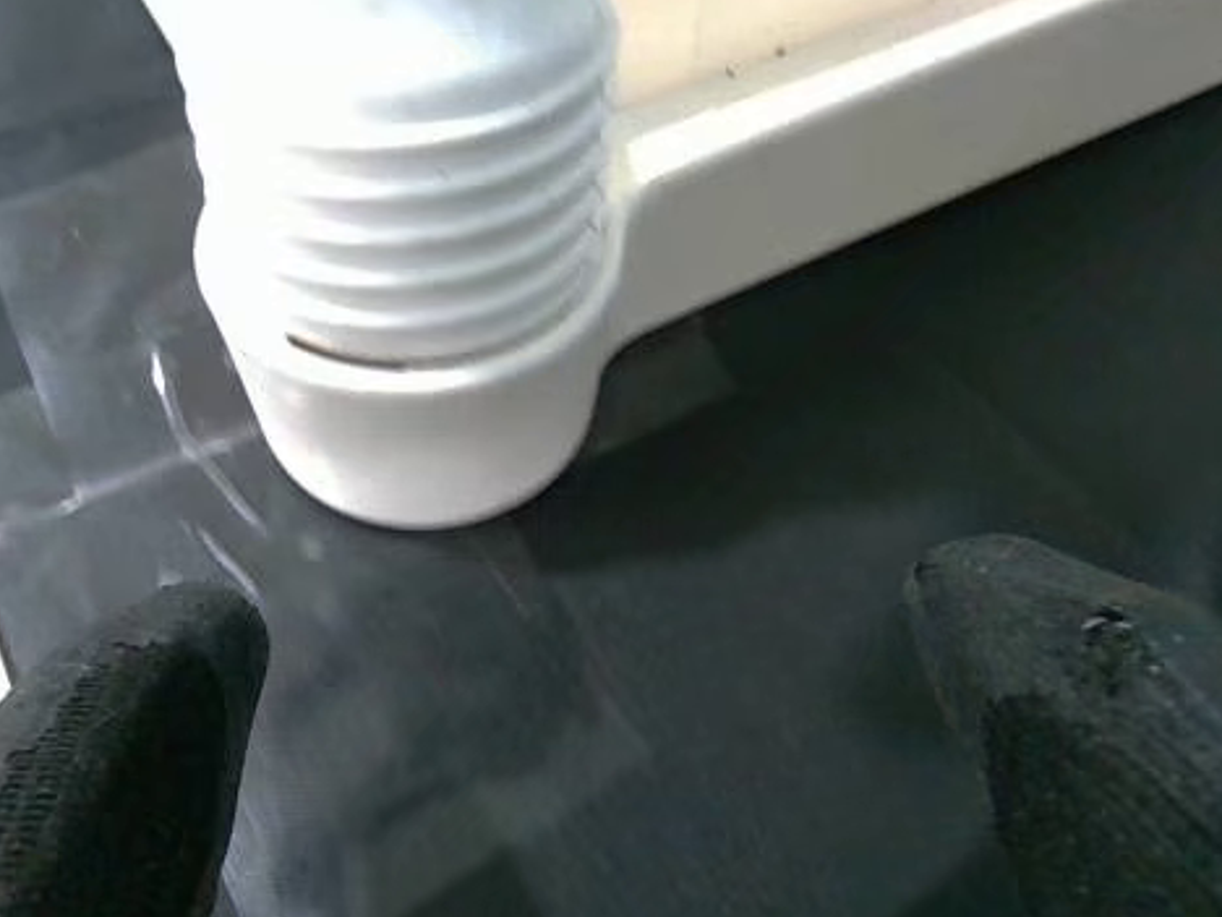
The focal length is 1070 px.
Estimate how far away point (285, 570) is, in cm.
16.8
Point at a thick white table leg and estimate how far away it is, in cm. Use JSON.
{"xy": [387, 22], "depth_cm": 10.5}
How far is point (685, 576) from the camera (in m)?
0.166
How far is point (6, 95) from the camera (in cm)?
23.4
